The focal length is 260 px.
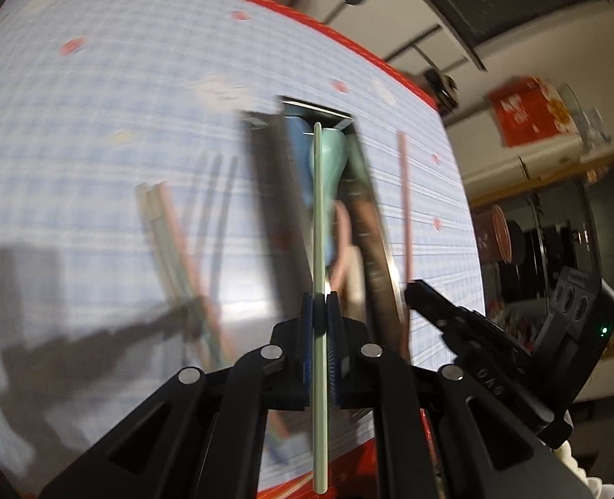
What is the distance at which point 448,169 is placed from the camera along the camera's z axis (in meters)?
0.511

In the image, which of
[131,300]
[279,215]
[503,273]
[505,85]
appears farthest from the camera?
[503,273]

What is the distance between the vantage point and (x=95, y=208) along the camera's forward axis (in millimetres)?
140

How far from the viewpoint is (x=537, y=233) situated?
2.338 metres

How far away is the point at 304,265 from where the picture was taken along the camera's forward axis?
215 millimetres

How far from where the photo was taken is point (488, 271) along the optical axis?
2.647 m

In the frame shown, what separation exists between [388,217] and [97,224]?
1.044 ft

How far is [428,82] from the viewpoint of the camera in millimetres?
1005

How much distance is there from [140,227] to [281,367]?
0.148 m

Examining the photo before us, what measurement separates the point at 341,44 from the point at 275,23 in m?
0.150

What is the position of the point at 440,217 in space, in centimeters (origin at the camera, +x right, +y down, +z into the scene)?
(24.1, -5.6, 42.7)

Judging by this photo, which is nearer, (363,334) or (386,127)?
(363,334)

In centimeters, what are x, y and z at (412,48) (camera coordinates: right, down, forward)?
(57.3, -110.8, 103.9)

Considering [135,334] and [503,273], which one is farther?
[503,273]

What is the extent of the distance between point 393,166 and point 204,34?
1.053ft

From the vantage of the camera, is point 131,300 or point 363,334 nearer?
point 363,334

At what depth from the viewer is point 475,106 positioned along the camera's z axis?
1510mm

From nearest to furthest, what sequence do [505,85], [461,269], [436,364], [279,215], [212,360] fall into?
[212,360]
[279,215]
[436,364]
[461,269]
[505,85]

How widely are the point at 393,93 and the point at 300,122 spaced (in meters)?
0.329

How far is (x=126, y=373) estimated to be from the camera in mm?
133

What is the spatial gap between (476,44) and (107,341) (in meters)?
2.017

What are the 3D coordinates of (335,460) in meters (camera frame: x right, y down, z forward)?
(0.027, 0.222, 0.207)

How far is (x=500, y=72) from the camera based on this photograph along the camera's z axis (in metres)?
1.095
